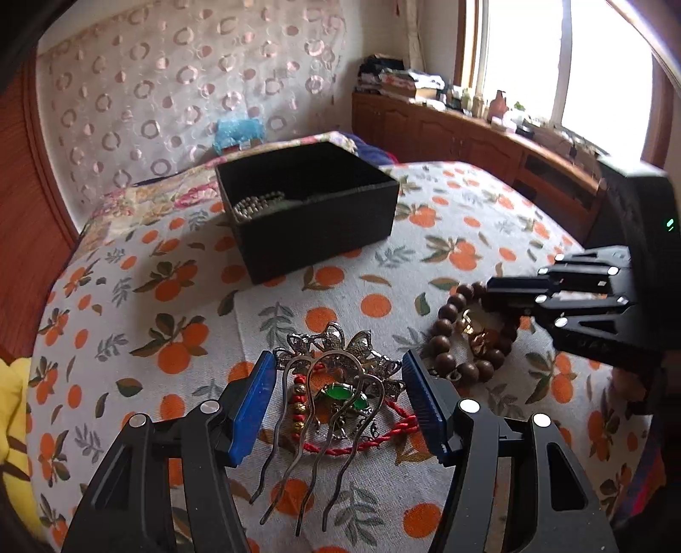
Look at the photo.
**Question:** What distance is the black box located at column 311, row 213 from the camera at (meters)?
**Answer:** 0.168 meters

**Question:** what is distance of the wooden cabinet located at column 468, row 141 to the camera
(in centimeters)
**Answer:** 113.1 centimeters

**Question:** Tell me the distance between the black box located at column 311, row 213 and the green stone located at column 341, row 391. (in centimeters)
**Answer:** 11.3 centimeters

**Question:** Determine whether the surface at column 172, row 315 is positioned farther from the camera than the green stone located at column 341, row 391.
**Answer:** yes

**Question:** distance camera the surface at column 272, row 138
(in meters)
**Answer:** 1.739 meters

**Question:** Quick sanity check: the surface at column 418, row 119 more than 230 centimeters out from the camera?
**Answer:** no

